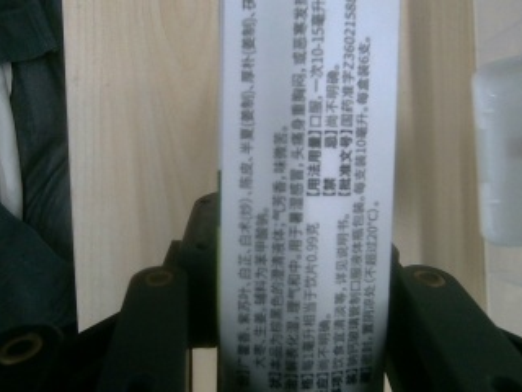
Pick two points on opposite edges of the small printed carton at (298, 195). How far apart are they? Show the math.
True span ≈ 3.1 cm
Edge pixels: (220, 194), (393, 197)
Span in the image = √((393 - 220)² + (197 - 194)²) = 173 px
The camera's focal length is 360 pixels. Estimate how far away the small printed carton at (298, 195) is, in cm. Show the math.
Distance = focal length × true span / span in the image = 360 × 3.1 / 173 = 6.5 cm
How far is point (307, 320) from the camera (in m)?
0.065
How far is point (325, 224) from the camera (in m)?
0.063
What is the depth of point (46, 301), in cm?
27.6
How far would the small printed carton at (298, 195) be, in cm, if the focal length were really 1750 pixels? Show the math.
Distance = focal length × true span / span in the image = 1750 × 3.1 / 173 = 31.4 cm
